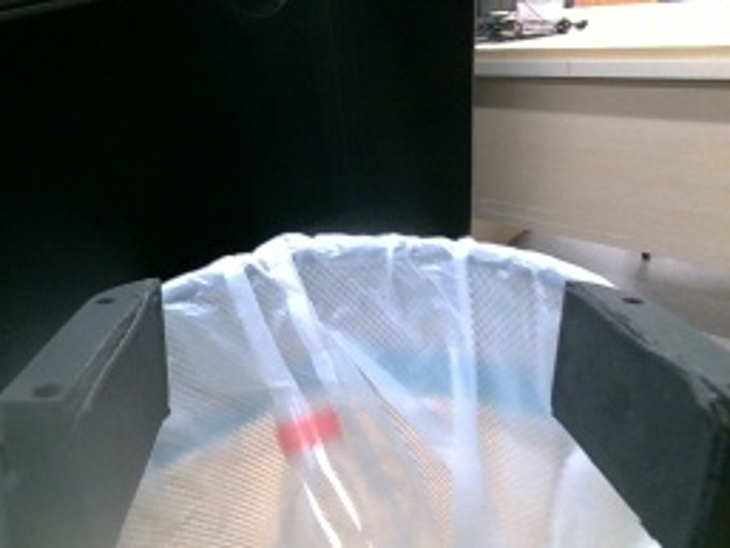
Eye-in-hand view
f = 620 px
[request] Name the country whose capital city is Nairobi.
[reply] Nairobi is the capital of Kenya.
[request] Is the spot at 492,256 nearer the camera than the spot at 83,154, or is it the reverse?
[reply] spot at 492,256
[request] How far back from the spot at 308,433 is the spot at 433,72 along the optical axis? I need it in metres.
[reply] 1.097
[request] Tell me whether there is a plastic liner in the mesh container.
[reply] Yes, a translucent whitish plastic liner covers the inside of the mesh container.
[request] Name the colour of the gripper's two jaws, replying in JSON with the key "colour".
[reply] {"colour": "dark grey"}
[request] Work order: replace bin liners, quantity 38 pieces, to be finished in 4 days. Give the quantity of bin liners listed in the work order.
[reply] 38 pieces
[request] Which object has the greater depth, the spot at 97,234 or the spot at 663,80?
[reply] spot at 663,80
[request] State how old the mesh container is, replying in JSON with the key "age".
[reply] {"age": "can't tell from the photo"}
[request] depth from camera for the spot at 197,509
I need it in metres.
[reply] 0.311
